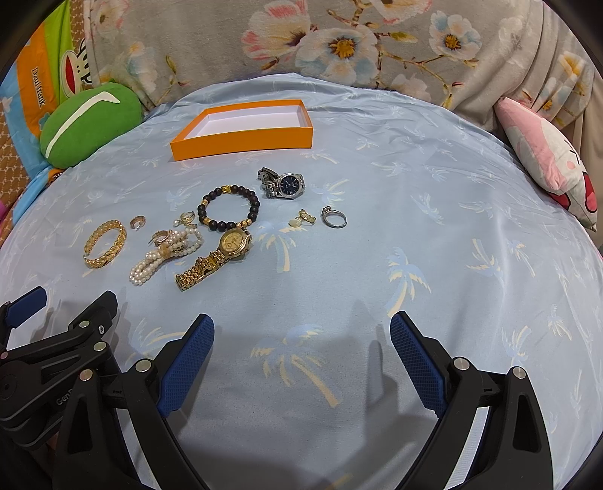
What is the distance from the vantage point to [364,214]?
203 millimetres

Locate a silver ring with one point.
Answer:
(334, 217)

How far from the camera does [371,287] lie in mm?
150

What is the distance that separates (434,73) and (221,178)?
64.2 centimetres

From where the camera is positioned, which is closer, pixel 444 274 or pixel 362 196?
pixel 444 274

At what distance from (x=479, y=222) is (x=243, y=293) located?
0.243 metres

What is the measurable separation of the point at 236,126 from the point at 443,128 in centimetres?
47.1

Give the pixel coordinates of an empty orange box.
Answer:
(245, 130)

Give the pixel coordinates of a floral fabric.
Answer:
(338,45)

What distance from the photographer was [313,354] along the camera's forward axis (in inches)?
4.71

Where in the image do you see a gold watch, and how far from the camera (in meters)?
(216, 258), 0.161 meters

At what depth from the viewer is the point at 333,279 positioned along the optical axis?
155 millimetres

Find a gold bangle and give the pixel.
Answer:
(104, 244)

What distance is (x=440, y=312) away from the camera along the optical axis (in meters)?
0.134

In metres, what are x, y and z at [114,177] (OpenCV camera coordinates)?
(-0.314, -0.127, 0.279)

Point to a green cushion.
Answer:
[90, 124]

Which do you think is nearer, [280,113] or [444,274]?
[444,274]

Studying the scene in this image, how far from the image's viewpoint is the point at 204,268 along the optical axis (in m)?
0.155

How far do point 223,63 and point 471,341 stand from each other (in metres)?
0.741

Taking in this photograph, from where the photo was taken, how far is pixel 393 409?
96mm

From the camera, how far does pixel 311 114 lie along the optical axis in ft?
1.407

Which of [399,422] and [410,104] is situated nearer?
[399,422]

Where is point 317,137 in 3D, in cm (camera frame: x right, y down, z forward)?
(2.3, -18.3, 33.6)
